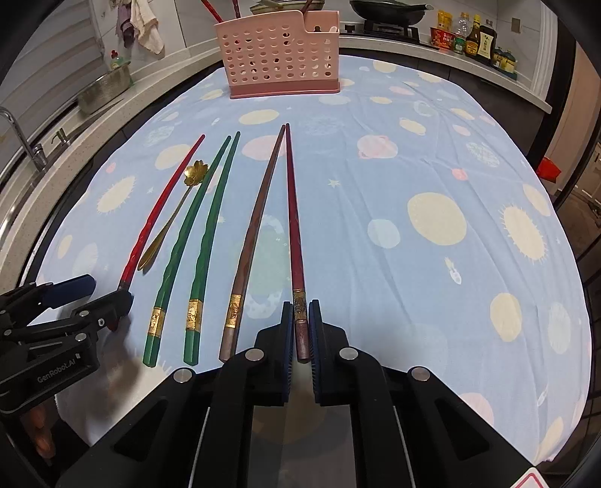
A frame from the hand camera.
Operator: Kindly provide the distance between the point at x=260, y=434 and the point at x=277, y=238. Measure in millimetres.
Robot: 120
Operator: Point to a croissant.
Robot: can't see any croissant
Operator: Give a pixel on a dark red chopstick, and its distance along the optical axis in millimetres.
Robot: x=294, y=240, 152 mm
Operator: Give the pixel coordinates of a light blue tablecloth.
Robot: x=413, y=158
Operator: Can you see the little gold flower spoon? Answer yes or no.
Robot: yes
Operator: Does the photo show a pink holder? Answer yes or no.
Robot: yes
